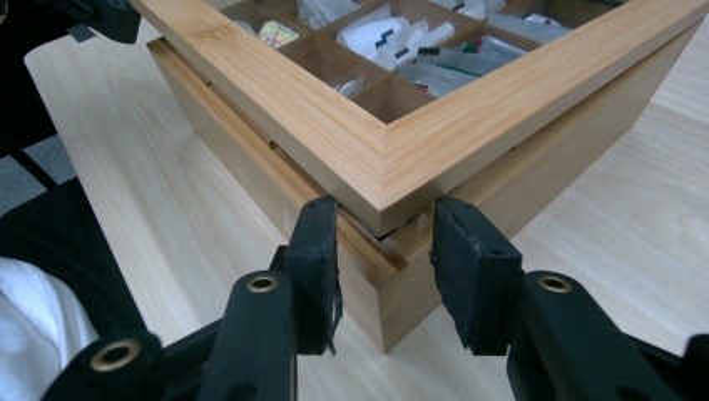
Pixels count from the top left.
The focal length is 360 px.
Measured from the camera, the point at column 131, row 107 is 32 cm away.
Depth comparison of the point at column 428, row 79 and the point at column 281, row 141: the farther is the point at column 428, row 79.
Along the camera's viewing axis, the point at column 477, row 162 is 10 cm out.
